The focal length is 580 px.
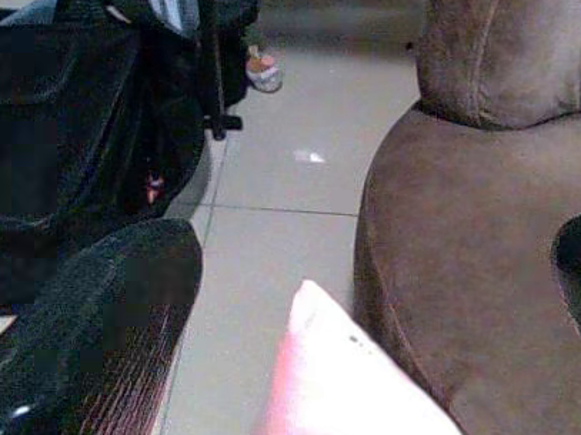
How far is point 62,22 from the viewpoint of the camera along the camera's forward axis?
3.378 feet

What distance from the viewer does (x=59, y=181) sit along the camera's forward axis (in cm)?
79.9

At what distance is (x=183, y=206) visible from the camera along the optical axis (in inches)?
42.66

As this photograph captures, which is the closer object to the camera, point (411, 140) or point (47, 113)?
point (411, 140)

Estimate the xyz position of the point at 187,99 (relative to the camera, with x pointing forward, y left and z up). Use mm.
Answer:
(1077, 185, 215)

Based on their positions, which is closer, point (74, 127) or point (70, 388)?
point (70, 388)

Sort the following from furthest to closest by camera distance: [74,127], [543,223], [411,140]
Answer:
[74,127], [411,140], [543,223]

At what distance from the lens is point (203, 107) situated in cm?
113.7

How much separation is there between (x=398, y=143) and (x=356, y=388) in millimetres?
292

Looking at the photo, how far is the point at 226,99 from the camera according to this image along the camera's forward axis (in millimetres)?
1197

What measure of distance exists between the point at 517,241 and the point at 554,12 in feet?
0.781

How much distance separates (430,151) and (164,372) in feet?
1.887

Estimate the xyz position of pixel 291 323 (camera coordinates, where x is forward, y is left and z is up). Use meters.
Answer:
(0.568, -0.002, -0.101)

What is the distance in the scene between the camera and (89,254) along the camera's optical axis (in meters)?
0.083

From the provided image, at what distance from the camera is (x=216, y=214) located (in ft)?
3.497

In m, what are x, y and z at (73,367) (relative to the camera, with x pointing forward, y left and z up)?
(0.065, 0.023, -0.016)

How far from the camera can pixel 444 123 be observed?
666mm

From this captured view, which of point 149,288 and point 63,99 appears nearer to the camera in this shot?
point 149,288

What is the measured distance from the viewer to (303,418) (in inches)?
20.23

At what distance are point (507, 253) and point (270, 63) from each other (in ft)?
2.788

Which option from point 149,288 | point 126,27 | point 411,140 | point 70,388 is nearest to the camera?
point 70,388

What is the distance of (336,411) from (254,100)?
2.894 feet

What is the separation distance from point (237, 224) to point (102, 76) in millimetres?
330
